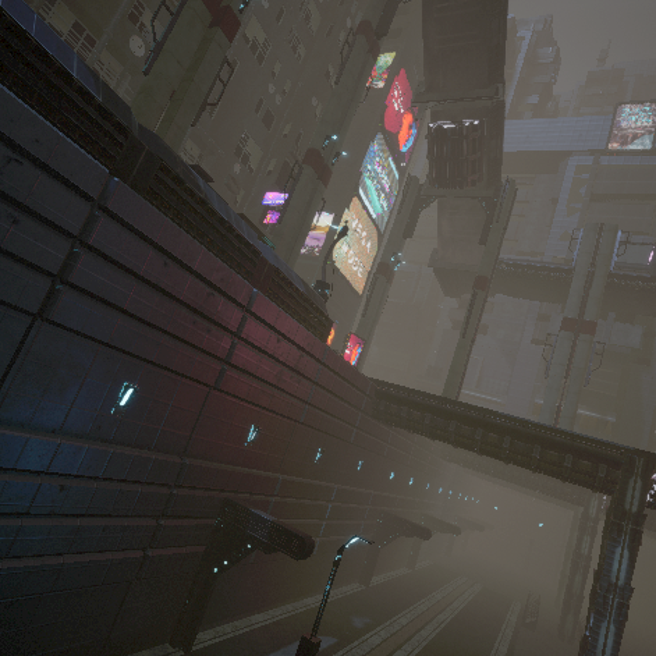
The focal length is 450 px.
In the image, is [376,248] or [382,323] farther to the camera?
[382,323]

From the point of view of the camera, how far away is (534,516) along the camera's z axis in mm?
70605

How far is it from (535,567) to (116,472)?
74.9 meters

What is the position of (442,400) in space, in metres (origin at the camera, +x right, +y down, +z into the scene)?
(6.01, 3.86, 23.78)

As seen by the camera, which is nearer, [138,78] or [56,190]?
[56,190]

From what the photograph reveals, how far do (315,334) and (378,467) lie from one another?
13.4 metres

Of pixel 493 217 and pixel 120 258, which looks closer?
pixel 120 258

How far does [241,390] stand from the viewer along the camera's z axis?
15.4 meters

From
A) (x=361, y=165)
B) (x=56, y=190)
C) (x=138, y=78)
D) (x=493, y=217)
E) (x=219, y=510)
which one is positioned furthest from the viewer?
(x=361, y=165)

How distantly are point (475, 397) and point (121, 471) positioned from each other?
1729 inches

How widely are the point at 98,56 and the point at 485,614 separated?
42574mm

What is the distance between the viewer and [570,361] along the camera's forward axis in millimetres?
31933

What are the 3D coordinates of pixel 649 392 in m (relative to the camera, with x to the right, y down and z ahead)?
(29.30, 5.90, 41.65)

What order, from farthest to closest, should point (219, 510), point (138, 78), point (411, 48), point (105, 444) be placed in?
1. point (411, 48)
2. point (138, 78)
3. point (219, 510)
4. point (105, 444)

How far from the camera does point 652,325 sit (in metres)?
43.8

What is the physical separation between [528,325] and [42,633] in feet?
157

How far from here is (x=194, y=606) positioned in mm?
14819

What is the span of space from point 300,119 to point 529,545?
68395 millimetres

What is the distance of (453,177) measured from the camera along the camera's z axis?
108ft

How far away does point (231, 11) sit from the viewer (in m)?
17.5

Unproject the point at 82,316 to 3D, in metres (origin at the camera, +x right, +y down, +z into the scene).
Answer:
(-5.62, -0.25, 10.01)

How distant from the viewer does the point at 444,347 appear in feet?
178

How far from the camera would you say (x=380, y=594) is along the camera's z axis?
29067 mm
